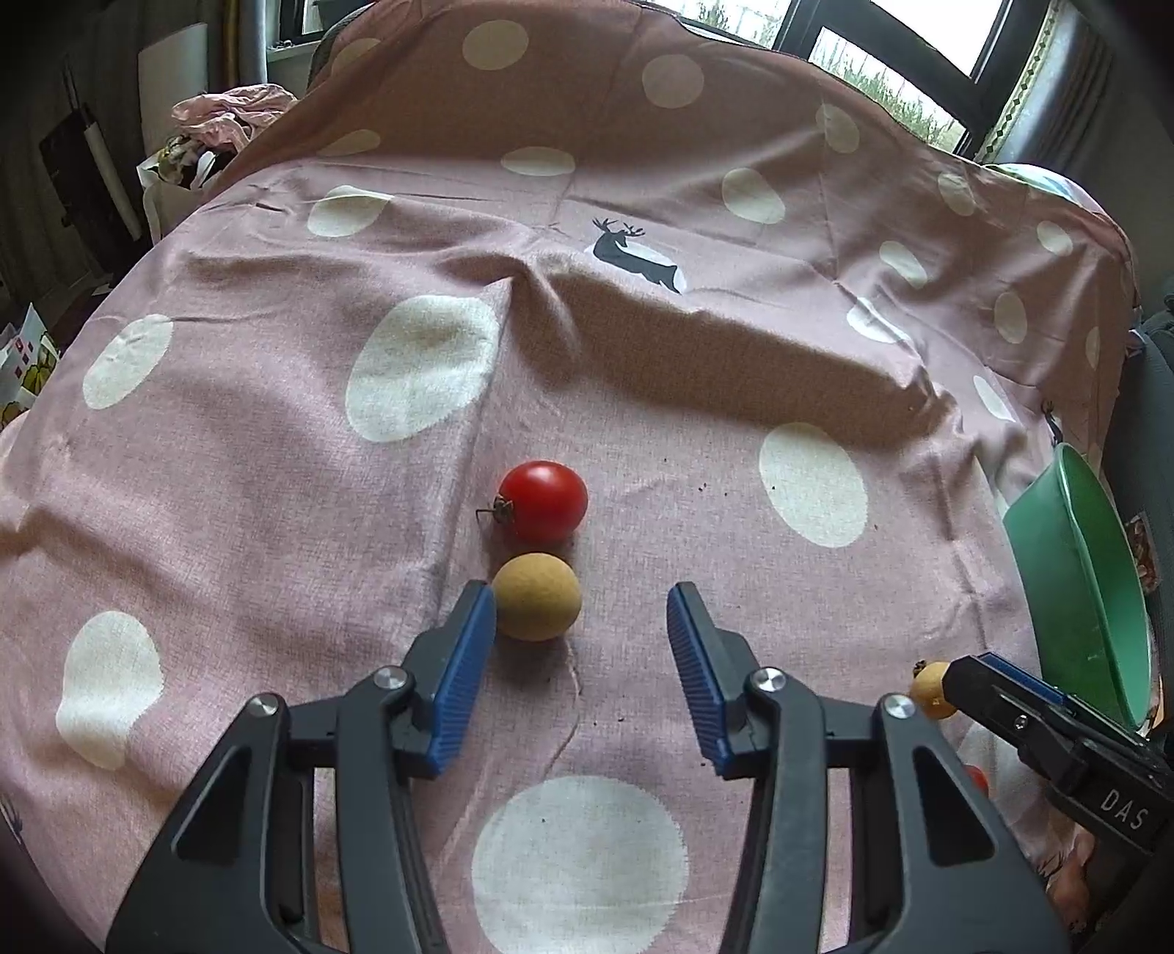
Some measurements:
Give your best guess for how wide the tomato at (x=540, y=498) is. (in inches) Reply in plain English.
The span of the tomato at (x=540, y=498) from edge to edge is 1.1 inches.

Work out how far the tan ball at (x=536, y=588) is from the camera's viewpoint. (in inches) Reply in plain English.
The tan ball at (x=536, y=588) has a depth from the camera of 4.9 inches.

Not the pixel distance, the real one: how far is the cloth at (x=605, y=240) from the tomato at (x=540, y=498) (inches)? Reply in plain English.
The Euclidean distance from the cloth at (x=605, y=240) to the tomato at (x=540, y=498) measures 8.5 inches.

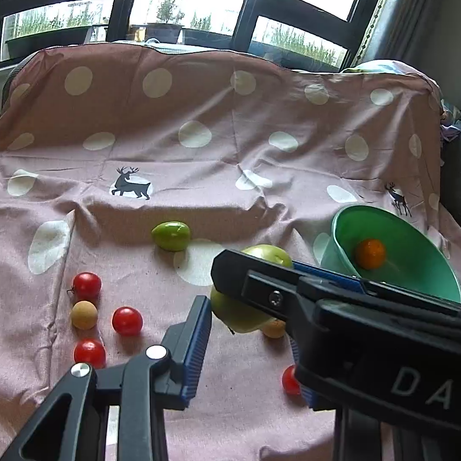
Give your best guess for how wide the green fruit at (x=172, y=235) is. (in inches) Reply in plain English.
The span of the green fruit at (x=172, y=235) from edge to edge is 1.8 inches.

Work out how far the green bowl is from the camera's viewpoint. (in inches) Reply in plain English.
The green bowl has a depth from the camera of 13.5 inches.

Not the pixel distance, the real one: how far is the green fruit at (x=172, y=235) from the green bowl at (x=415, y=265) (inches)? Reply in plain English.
The Euclidean distance from the green fruit at (x=172, y=235) to the green bowl at (x=415, y=265) measures 13.7 inches.

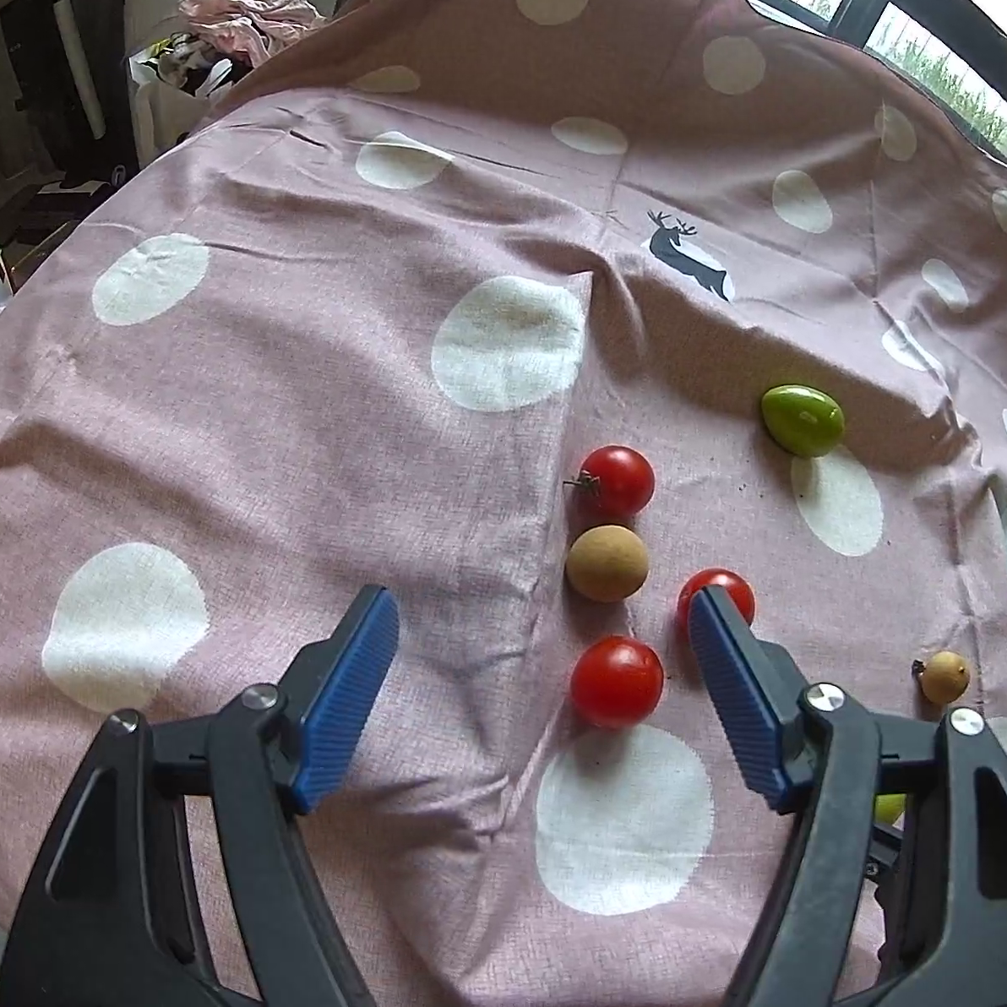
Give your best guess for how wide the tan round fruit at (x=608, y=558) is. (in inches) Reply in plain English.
The span of the tan round fruit at (x=608, y=558) from edge to edge is 1.1 inches.

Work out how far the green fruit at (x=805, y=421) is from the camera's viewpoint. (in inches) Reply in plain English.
The green fruit at (x=805, y=421) has a depth from the camera of 9.2 inches.

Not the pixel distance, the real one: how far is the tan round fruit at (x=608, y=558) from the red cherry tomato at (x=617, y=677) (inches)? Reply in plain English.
The Euclidean distance from the tan round fruit at (x=608, y=558) to the red cherry tomato at (x=617, y=677) measures 1.6 inches.

